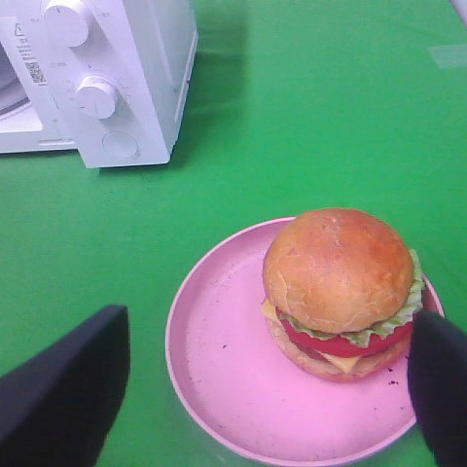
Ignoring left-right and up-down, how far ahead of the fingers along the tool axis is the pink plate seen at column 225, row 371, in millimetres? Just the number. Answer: 215
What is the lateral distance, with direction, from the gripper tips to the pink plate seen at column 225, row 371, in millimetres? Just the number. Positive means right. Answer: -34
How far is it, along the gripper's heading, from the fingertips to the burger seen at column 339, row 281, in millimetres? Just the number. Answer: 185
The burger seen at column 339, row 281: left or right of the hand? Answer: right
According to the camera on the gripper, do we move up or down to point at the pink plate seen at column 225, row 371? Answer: down
